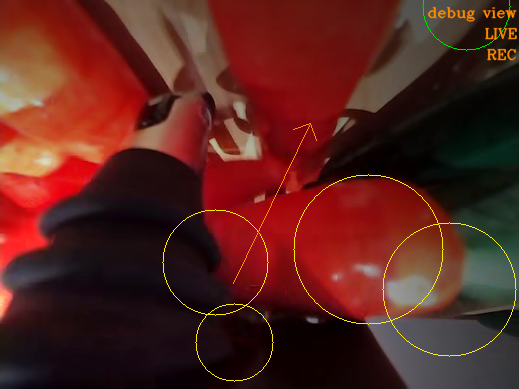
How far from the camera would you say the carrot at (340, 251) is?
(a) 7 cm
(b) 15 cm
a

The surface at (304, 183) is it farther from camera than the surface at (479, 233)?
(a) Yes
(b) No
a

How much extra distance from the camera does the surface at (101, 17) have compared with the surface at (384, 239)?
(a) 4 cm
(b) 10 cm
a

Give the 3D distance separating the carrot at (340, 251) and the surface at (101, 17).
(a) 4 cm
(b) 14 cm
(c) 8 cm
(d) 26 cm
b

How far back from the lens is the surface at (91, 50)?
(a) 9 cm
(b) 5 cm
a

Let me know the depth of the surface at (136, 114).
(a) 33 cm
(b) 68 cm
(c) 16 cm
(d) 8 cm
d

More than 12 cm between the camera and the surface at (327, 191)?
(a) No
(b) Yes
a

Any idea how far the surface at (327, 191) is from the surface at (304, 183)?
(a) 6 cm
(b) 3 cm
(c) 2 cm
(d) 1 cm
a

